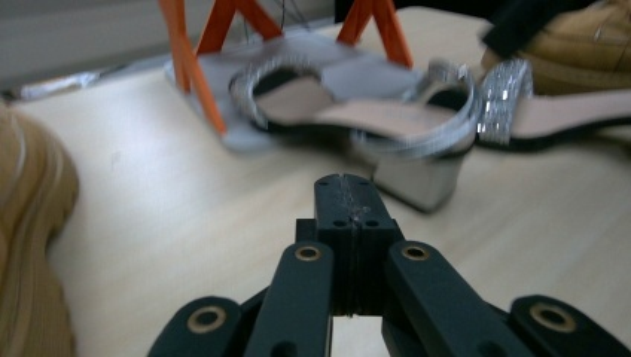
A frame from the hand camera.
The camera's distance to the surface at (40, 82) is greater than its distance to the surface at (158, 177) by 41.7 inches.
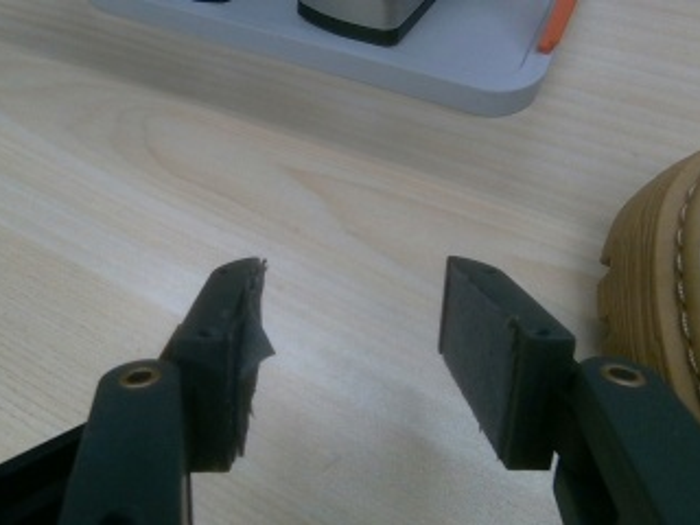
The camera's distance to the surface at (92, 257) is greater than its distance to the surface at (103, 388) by 3.9 inches.
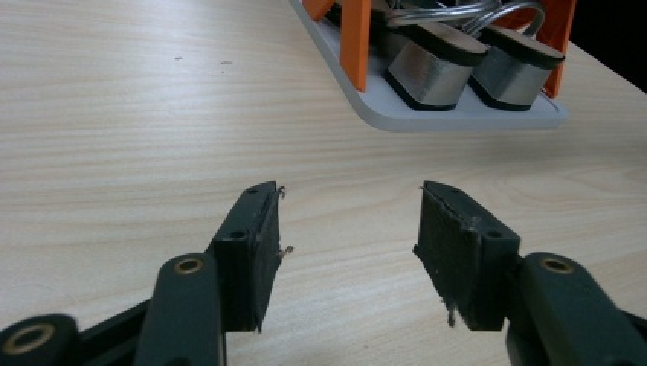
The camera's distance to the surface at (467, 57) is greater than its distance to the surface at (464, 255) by 5.9 inches.
